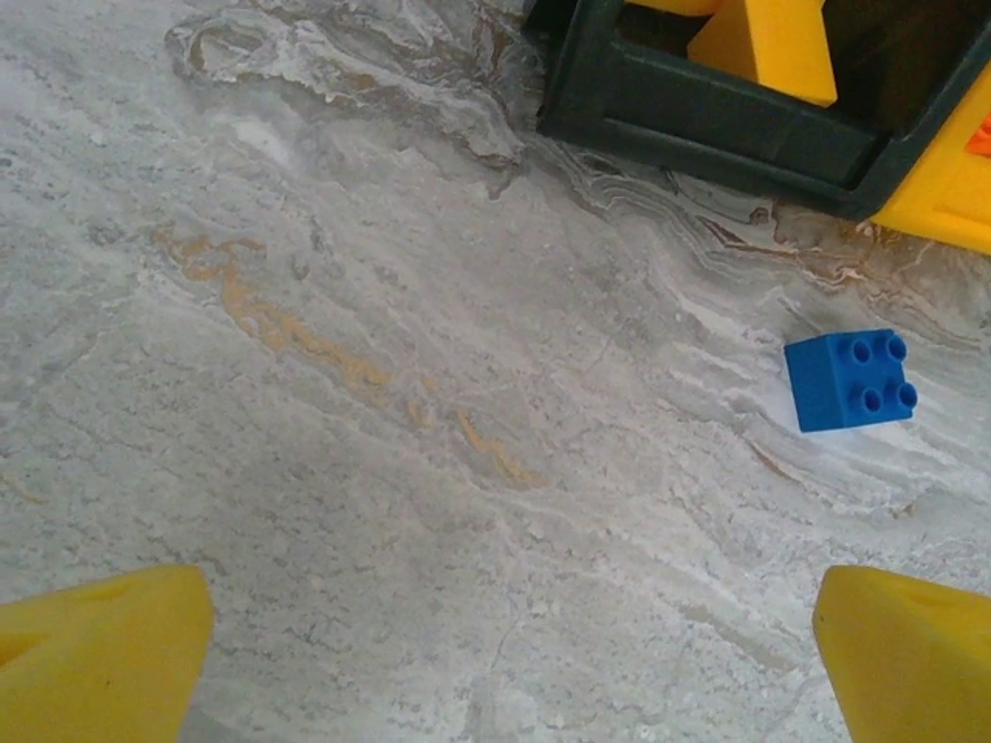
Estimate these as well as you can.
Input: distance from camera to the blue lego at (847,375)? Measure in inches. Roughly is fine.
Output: 8 in from the camera.
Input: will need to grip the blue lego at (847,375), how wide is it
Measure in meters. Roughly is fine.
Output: 0.04 m, roughly.
